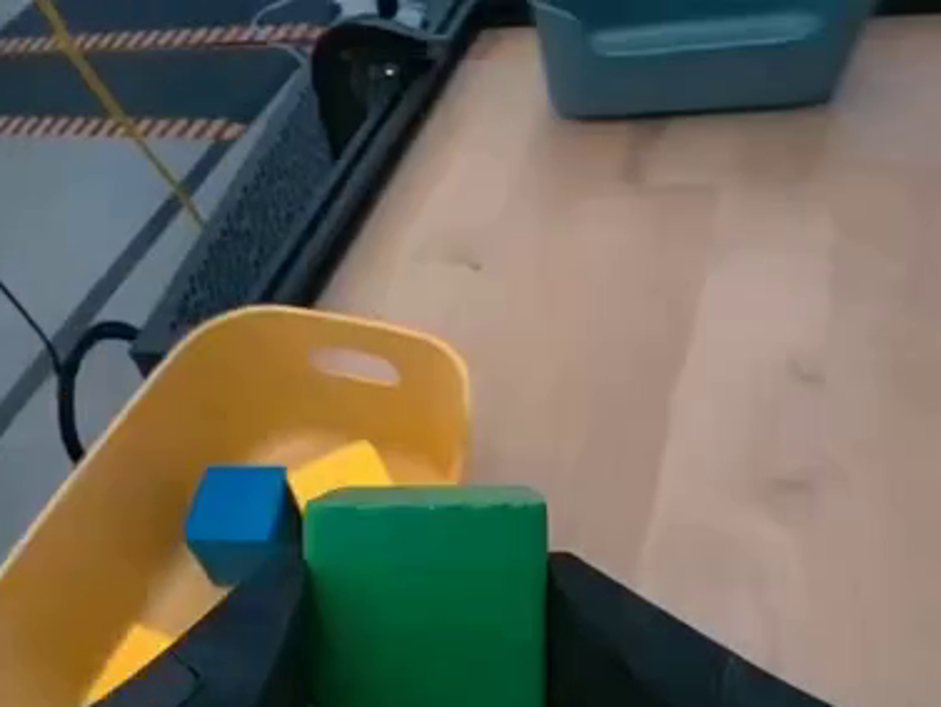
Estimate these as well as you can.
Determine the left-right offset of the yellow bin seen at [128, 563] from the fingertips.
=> Around 8.4 centimetres to the left.
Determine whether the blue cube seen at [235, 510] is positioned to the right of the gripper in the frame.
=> No.
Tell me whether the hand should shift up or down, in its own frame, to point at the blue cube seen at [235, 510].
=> It's down.
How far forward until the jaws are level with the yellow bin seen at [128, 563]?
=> 13.8 centimetres in the pointing direction.
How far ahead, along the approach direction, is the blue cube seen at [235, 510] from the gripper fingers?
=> 13.7 centimetres forward.
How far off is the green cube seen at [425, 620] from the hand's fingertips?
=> Roughly 1.6 centimetres.
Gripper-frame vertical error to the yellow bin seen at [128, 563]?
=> The gripper should go 6.6 centimetres down.
